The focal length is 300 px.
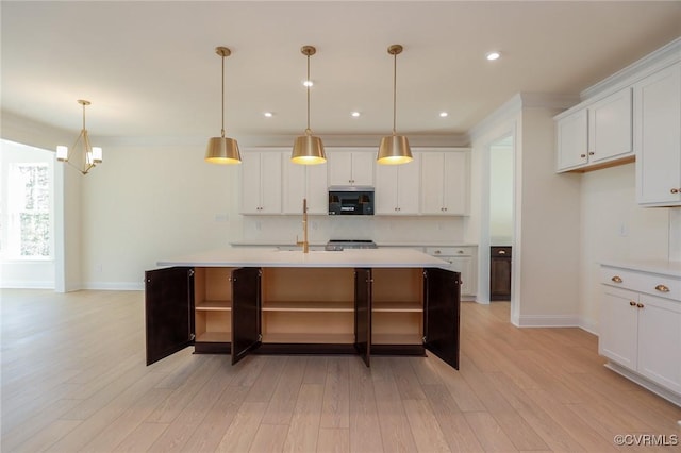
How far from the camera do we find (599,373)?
2391 mm

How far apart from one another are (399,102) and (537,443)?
3313 millimetres

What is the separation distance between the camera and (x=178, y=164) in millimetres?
5211

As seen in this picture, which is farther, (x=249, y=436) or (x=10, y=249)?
(x=10, y=249)

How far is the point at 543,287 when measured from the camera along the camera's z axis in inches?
137

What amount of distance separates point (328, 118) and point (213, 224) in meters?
2.69

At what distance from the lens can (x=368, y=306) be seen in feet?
7.54

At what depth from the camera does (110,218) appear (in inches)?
207

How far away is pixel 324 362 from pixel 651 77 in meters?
3.43

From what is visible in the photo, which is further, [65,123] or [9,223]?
[9,223]

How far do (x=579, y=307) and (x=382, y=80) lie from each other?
3.34m

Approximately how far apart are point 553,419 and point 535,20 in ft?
8.64

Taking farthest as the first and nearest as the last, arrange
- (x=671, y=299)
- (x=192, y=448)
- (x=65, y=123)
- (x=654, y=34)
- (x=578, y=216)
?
1. (x=65, y=123)
2. (x=578, y=216)
3. (x=654, y=34)
4. (x=671, y=299)
5. (x=192, y=448)

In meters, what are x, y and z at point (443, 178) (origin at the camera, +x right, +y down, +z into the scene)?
(1.64, -0.77, 4.87)

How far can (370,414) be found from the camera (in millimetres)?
1890

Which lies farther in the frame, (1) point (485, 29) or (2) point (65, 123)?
(2) point (65, 123)

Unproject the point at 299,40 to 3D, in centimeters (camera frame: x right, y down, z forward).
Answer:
(-32, -146, 239)

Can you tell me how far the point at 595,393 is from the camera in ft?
6.93

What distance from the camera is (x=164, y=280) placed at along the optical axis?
236cm

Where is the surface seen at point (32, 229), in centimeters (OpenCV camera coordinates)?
(-565, 5, 558)

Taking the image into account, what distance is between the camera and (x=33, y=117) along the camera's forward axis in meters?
4.21

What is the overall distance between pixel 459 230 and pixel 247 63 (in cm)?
404

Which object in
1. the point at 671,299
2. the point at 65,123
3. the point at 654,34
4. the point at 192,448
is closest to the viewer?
the point at 192,448
